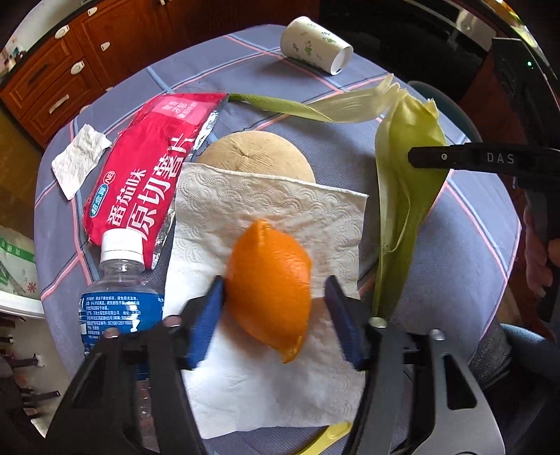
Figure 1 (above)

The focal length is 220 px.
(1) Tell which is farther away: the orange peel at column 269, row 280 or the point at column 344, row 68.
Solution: the point at column 344, row 68
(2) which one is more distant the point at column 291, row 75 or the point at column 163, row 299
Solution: the point at column 291, row 75
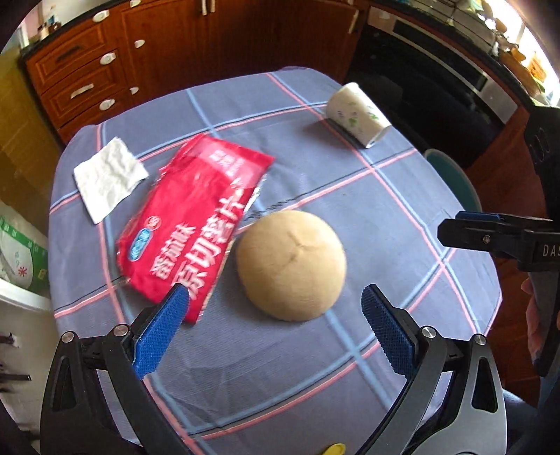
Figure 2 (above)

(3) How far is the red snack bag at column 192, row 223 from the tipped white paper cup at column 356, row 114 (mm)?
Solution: 244 mm
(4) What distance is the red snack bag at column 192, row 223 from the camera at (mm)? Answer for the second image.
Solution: 182 mm
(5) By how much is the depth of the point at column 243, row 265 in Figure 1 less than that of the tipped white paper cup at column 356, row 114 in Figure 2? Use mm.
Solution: 143 mm
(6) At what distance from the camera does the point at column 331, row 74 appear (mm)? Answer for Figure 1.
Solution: 231 mm
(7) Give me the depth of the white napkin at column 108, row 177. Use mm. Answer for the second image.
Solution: 208 mm
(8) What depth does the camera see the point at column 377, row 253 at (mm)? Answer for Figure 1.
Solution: 147 mm
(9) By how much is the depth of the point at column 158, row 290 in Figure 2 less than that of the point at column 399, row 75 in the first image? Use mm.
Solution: 347 mm
